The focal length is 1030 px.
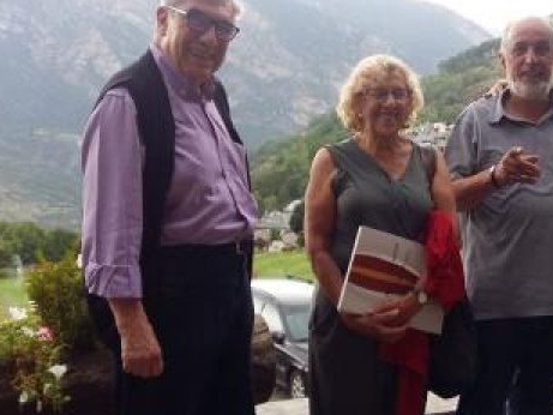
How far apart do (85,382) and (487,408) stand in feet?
4.39

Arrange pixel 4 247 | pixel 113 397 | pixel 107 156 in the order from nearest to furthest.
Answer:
pixel 107 156
pixel 113 397
pixel 4 247

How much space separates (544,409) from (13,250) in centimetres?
5852

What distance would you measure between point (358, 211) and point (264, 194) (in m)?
63.7

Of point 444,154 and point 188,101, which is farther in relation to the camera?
point 444,154

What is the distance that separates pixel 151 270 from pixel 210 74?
0.62 metres

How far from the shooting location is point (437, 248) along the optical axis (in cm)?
315

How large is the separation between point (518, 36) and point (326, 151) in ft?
2.68

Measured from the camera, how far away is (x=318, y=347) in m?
3.25

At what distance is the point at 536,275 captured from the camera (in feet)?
11.3

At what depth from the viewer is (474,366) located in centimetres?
329

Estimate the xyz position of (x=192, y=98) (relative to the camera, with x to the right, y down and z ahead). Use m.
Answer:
(-0.24, -0.32, 3.08)

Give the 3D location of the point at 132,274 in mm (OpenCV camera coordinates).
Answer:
(-374, 175, 2773)

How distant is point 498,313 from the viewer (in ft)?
11.4

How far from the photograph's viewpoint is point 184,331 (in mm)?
2930

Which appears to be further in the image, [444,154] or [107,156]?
[444,154]

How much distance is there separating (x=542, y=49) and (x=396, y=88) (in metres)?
0.59

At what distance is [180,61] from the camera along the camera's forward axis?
9.95ft

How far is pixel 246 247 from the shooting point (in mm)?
3136

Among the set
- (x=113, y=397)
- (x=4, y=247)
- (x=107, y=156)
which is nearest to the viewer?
(x=107, y=156)

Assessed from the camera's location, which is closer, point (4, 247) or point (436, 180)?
point (436, 180)

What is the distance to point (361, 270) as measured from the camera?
3087 millimetres

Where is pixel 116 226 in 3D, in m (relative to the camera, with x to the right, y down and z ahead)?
(-0.41, 0.05, 2.77)
